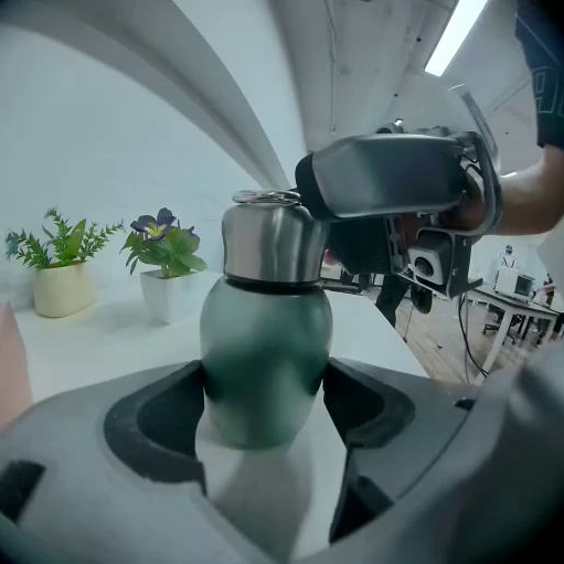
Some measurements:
> Any idea how wide the steel lid seen at x=265, y=236 is?
(1) 0.9 inches
(2) 0.5 inches
(3) 0.2 inches
(4) 1.6 inches
(4)
